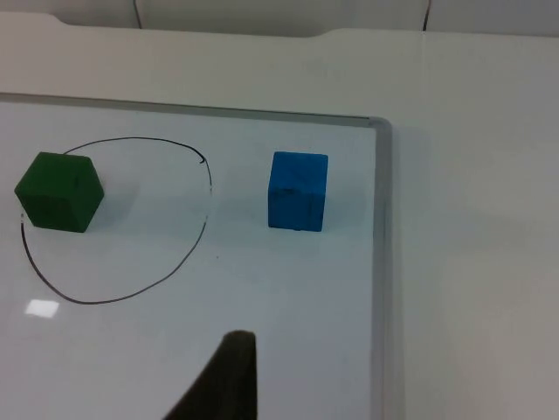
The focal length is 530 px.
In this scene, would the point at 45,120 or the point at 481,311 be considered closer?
the point at 481,311

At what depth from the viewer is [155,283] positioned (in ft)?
1.47

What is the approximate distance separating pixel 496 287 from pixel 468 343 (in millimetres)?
62

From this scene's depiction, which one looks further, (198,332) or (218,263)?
(218,263)

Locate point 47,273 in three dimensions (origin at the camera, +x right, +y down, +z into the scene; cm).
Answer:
(-19.6, 4.1, 45.7)

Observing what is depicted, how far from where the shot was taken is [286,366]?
39.6cm

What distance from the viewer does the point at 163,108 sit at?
602 mm

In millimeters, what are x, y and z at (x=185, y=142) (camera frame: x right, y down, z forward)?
(-98, -88, 565)

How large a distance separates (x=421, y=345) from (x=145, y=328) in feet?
0.70

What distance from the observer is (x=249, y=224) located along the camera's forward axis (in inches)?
19.22

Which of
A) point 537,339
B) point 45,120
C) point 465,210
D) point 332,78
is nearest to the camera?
point 537,339

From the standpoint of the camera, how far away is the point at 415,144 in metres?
0.56

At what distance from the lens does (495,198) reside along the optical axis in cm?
50.8

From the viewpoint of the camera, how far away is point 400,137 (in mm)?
569

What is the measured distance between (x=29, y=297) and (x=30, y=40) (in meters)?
0.42

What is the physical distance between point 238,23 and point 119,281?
45.6cm

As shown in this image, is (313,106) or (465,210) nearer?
(465,210)

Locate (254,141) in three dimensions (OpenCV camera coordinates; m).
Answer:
(-0.025, -0.089, 0.564)

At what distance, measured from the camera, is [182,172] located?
53.4 centimetres

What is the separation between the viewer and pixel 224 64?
0.67 meters

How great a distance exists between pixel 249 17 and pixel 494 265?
48.7cm

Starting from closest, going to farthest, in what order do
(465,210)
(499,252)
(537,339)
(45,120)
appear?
(537,339) → (499,252) → (465,210) → (45,120)

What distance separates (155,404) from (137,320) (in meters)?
0.07
